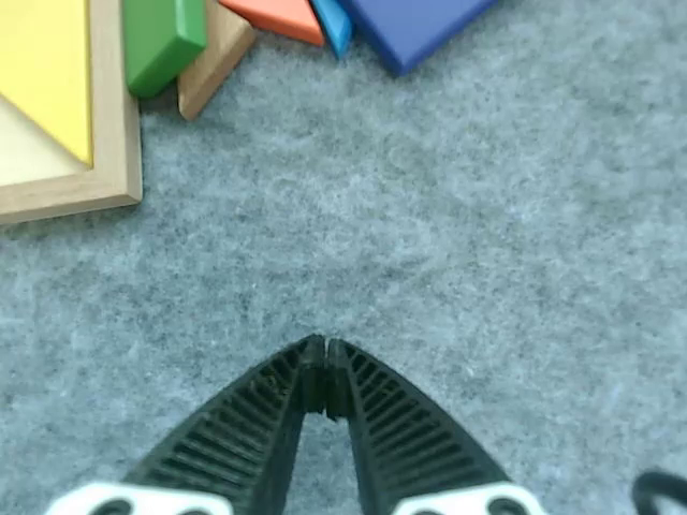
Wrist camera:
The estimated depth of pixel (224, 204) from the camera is 5.9 inches.
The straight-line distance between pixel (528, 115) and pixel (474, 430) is 3.6 inches.
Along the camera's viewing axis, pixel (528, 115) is 5.7 inches out.
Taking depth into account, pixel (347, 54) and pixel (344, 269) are 2.7 inches apart.
